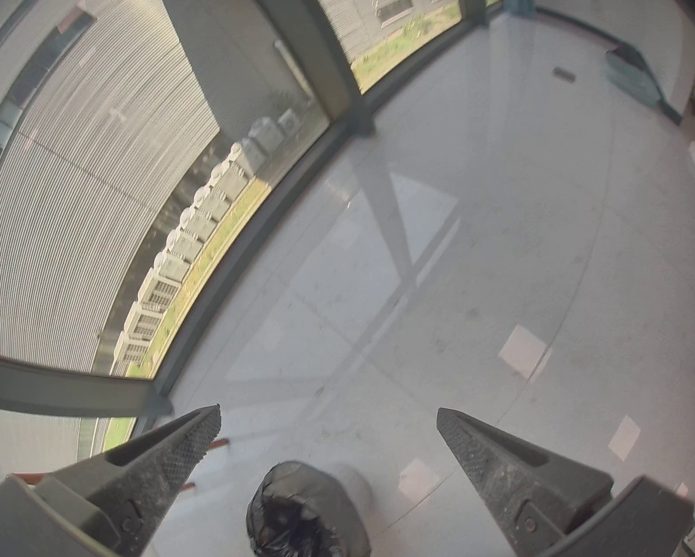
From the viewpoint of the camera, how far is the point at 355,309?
634 mm

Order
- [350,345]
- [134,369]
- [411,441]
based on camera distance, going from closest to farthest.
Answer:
[411,441] < [350,345] < [134,369]

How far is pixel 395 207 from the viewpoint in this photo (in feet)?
2.294

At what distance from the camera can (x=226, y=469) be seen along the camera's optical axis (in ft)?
1.884

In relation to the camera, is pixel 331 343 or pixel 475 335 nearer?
pixel 475 335

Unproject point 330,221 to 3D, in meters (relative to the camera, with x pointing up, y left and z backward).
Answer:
(0.195, 0.058, -0.770)

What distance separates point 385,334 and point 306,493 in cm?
40.6

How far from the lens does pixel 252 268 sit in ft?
2.707

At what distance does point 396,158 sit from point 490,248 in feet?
1.476

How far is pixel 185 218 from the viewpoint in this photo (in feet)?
2.141

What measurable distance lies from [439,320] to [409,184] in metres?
0.440

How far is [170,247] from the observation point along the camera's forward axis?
65.0 cm

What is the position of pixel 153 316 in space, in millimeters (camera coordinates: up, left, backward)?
(-131, 749, -693)

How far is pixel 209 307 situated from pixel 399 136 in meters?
0.978

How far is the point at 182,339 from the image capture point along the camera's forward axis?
76.9 centimetres

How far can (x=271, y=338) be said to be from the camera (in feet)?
2.280

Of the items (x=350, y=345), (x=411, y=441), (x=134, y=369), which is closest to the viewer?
(x=411, y=441)

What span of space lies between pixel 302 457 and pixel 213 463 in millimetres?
414

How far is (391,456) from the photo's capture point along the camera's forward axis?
18.17 inches

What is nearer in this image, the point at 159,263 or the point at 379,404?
the point at 379,404

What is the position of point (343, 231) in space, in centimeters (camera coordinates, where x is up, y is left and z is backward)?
(15.3, 1.2, -73.7)

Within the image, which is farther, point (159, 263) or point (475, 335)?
point (159, 263)

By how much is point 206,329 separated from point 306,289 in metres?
0.484
